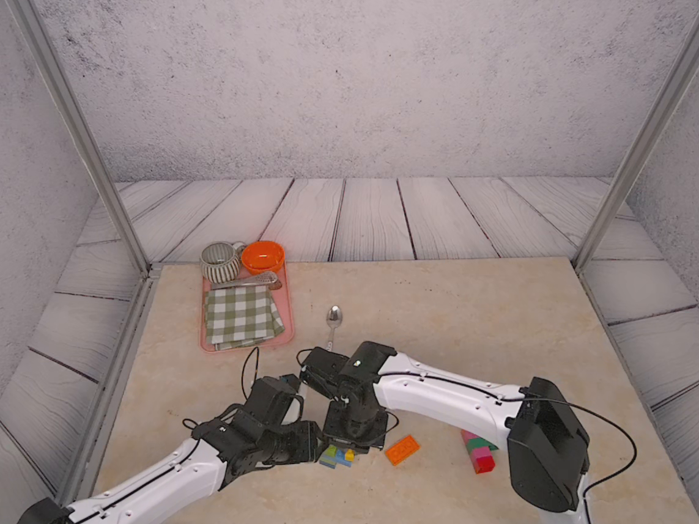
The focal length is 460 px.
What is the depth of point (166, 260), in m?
1.269
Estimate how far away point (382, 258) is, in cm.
126.7
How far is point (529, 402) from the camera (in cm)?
52.3
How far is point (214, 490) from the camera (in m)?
0.578
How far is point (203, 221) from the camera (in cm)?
117.1
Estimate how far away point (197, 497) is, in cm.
56.0
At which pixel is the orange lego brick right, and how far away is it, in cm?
(402, 450), 90.3 cm
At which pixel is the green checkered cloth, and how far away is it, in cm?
(243, 314), 111.8 cm
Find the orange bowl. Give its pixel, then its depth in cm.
(259, 257), 120.7 cm
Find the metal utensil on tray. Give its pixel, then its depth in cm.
(268, 280), 113.9 cm
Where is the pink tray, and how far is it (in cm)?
(282, 296), 115.7 cm
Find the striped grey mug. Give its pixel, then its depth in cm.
(219, 264), 113.7 cm
